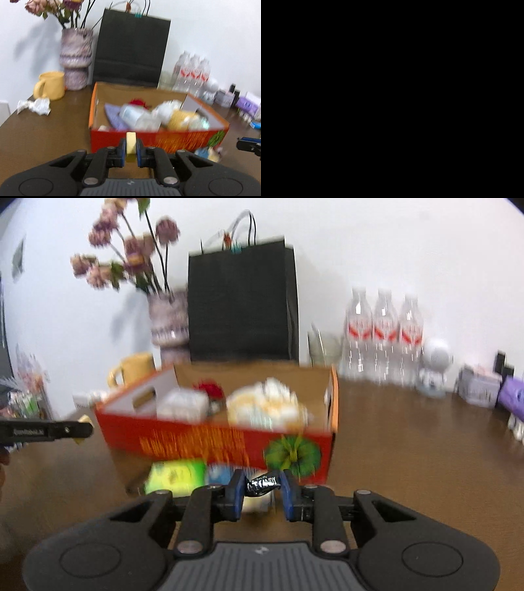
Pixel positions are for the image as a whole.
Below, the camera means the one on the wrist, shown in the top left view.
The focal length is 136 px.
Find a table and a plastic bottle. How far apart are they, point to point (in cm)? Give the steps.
Table: at (41, 131), depth ≈ 26.2 cm
Plastic bottle: at (132, 114), depth ≈ 29.5 cm
Difference in the image plane ≈ 21.5 cm
Depth difference = 29.5 - 26.2 = 3.3 cm
Distance = √(difference in the image plane² + depth difference²) = √(21.5² + 3.3²) = 21.8 cm
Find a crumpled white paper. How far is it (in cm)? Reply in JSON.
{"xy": [35, 106], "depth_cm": 32.2}
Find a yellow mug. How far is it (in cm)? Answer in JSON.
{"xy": [50, 85], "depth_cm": 37.9}
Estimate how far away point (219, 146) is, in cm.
32.2
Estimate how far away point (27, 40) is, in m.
0.462
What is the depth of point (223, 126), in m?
0.300
